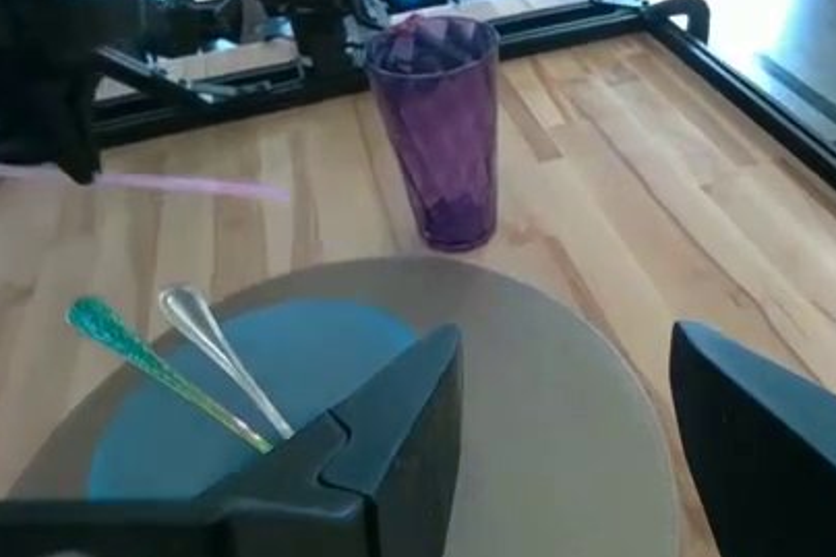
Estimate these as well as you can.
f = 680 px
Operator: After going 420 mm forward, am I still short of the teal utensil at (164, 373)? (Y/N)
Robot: N
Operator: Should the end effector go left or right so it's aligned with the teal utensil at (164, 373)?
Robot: left
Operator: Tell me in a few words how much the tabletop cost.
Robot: Can't tell from the photo.
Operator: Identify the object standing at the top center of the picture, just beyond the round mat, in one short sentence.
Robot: It is a translucent purple tumbler.
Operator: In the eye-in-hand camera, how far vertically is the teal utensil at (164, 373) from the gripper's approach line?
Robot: down 136 mm
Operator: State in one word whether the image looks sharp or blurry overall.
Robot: Blurry
